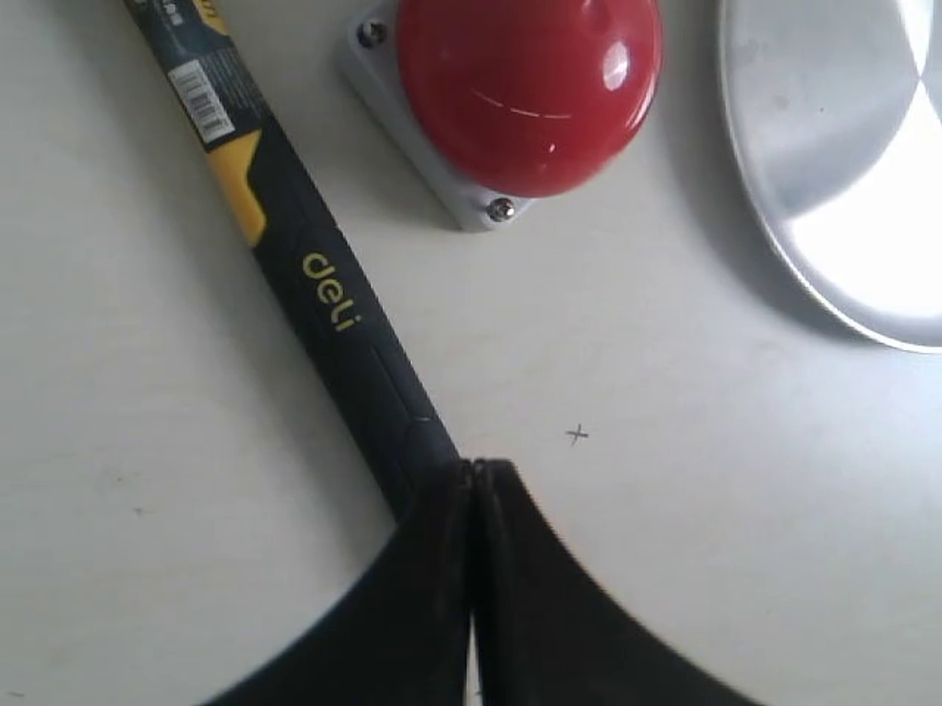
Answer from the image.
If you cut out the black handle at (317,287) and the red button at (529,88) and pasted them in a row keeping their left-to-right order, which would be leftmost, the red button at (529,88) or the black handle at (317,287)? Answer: the black handle
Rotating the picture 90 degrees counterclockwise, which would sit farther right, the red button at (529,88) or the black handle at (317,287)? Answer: the black handle
